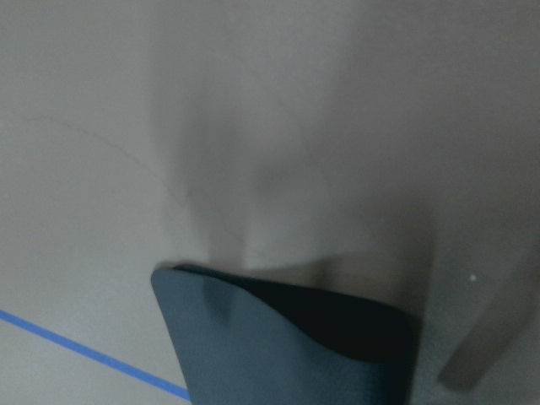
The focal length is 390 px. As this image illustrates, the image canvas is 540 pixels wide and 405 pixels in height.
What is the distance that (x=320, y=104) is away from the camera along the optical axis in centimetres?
10.3

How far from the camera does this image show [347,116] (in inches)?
4.02

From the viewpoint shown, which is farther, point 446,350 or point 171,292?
point 171,292

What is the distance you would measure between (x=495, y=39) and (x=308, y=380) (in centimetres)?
11.2

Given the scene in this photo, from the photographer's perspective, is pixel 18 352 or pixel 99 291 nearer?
pixel 99 291

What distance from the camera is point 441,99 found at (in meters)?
0.092

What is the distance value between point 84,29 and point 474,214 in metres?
0.125

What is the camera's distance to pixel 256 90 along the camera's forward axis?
10.7cm

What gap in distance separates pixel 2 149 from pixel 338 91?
0.144 m

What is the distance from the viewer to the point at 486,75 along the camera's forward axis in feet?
0.282

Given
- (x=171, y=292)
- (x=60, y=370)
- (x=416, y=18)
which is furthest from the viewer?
(x=60, y=370)

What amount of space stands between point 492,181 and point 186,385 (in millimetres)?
157

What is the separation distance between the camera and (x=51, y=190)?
0.536 feet

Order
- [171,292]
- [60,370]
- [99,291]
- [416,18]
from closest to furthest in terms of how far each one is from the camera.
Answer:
[416,18] < [171,292] < [99,291] < [60,370]

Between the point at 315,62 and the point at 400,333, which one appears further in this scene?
the point at 400,333

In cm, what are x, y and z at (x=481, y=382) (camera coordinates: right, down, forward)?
(7.1, 6.1, 13.0)

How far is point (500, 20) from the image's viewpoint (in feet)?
0.263

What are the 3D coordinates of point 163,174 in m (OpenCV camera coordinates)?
(-0.037, -0.009, 0.136)

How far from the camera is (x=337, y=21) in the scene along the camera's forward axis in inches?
3.58

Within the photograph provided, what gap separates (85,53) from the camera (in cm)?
12.3

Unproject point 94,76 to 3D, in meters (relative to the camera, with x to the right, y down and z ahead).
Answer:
(-0.057, -0.040, 0.126)

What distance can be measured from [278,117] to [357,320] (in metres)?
0.070
